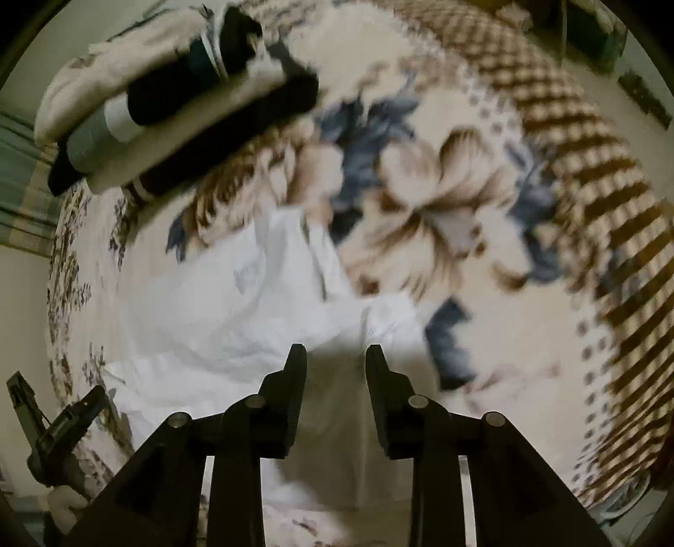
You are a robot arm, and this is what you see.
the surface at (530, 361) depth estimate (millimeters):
152
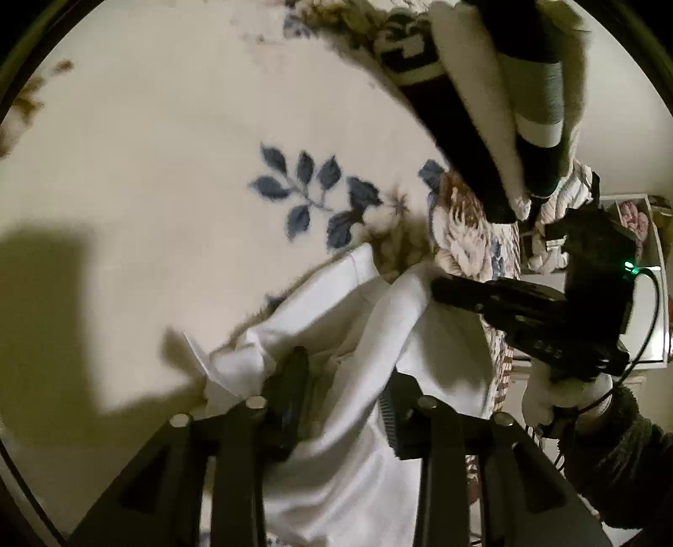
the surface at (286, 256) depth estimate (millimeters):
136
